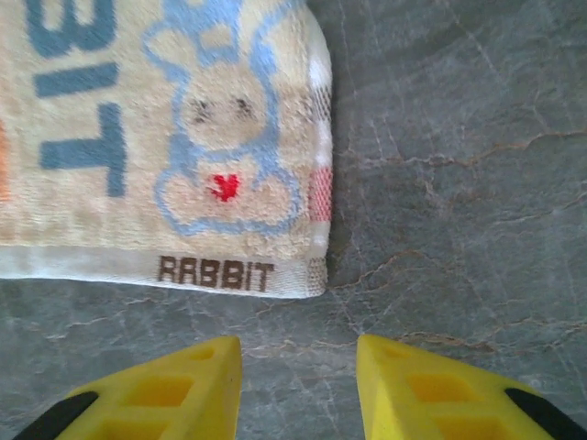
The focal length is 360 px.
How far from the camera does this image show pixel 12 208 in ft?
0.486

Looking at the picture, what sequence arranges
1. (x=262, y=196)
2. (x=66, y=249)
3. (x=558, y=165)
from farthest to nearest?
(x=66, y=249) > (x=262, y=196) > (x=558, y=165)

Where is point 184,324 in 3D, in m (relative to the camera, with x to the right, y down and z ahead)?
(-0.042, 0.040, 0.134)

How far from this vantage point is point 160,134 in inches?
4.99

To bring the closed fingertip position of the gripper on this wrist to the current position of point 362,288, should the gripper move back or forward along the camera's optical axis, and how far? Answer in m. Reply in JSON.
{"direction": "forward", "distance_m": 0.020}

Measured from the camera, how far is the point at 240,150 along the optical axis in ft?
0.384

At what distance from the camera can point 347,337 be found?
4.58 inches

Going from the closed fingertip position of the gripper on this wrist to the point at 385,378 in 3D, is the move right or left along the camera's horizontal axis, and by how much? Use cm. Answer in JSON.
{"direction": "right", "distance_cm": 1.7}

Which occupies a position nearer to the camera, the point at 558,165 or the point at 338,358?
the point at 558,165

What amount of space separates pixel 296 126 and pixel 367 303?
59mm

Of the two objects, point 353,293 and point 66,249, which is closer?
point 353,293

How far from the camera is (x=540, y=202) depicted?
0.096 meters

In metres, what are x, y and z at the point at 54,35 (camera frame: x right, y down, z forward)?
(-0.093, -0.070, 0.136)

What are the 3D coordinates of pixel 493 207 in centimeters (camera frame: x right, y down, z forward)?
(5.5, -0.3, 10.0)

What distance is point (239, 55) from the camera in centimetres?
11.6

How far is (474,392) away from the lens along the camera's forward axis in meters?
0.064

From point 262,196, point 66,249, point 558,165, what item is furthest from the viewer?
point 66,249

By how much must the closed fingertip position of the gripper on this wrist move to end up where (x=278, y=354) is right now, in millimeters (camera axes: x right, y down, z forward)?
(-7, 12, 31)

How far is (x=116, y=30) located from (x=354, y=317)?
0.429 feet

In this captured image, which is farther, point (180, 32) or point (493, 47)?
point (180, 32)

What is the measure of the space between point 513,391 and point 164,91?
0.129m

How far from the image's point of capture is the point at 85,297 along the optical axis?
0.147 metres

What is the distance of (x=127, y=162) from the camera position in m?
0.132

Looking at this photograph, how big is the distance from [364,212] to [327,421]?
0.073 metres

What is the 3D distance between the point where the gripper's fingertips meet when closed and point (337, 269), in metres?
0.031

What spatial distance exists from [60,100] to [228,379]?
0.127 metres

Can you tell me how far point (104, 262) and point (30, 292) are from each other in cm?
5.1
